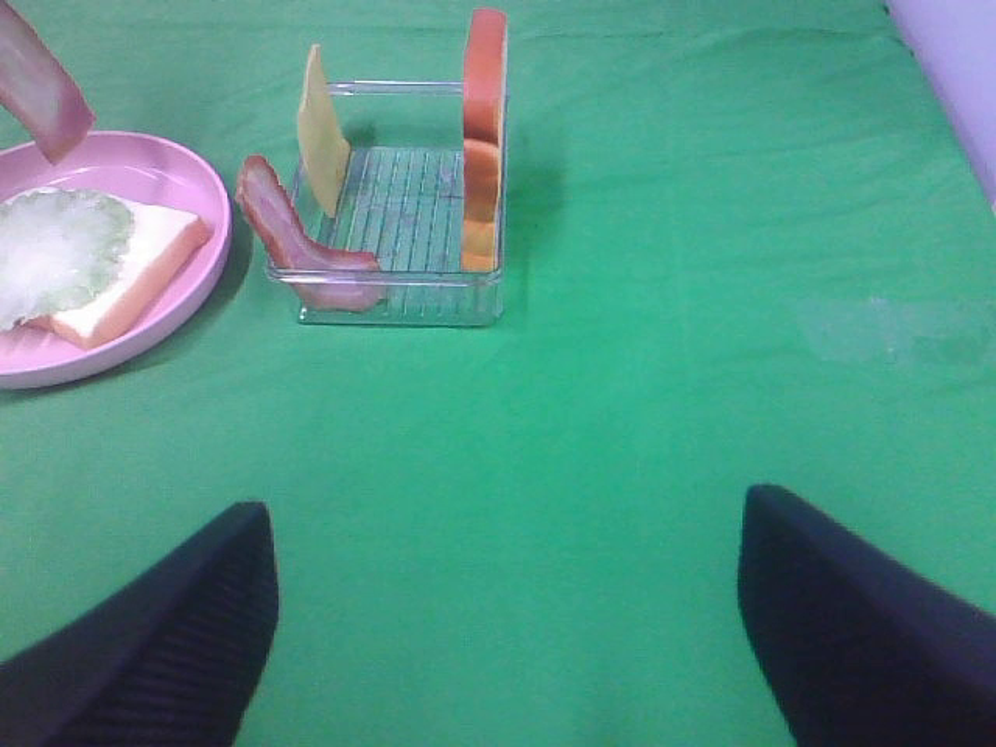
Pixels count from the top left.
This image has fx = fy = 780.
> The bacon strip near <39, 92> — how far ahead of the fingertips along the approach axis, in cm? Leave out the unit.
36.1
> How far left or right of the fingertips is the bacon strip near <39, 92>, in cm? Leave out the unit. Positive means right.
-24.6
> State the up/down offset of the bacon strip near <39, 92> from the gripper's pointing line in the end effector's frame. I need it in cm. Leave out the unit. Count up as positive.
4.8
